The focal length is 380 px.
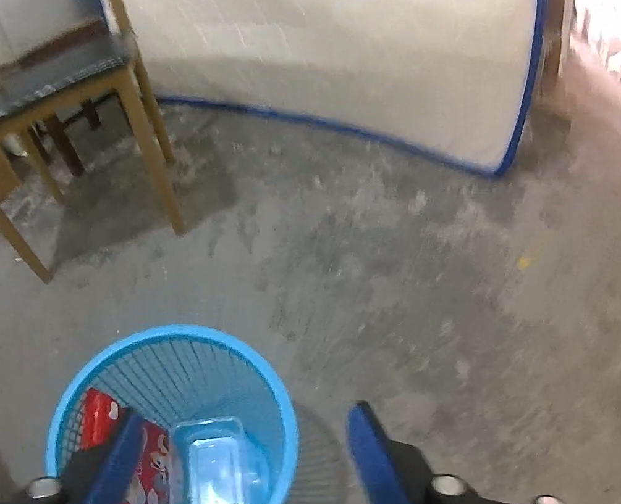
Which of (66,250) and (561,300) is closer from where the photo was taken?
(561,300)

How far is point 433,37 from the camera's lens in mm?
766

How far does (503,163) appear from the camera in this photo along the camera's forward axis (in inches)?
34.28

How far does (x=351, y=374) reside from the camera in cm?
56.4

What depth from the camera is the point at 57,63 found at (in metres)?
0.594

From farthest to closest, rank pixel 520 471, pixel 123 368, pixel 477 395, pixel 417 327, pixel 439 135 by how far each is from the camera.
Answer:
pixel 439 135
pixel 417 327
pixel 477 395
pixel 520 471
pixel 123 368

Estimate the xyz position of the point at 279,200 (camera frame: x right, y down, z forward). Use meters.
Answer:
(-0.067, -0.118, 0.858)

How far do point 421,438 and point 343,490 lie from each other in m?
0.136

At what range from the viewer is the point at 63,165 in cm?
110.4

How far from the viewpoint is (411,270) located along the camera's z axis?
70.7 centimetres

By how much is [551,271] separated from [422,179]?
37.4 centimetres

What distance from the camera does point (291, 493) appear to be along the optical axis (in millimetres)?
439

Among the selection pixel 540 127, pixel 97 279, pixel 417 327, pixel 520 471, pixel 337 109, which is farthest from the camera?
pixel 540 127

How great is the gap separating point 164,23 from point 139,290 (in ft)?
3.179

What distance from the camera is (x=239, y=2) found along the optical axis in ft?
3.024

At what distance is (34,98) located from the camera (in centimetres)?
46.7

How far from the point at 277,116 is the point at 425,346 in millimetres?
852

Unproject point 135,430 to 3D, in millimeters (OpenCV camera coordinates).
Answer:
(-51, 52, 95)

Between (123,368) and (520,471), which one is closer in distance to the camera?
(123,368)

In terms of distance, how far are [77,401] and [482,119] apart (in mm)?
978

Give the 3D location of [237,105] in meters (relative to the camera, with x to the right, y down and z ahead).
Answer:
(-0.222, -0.496, 1.192)

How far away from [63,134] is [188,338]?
0.942m

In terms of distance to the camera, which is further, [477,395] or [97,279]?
[97,279]
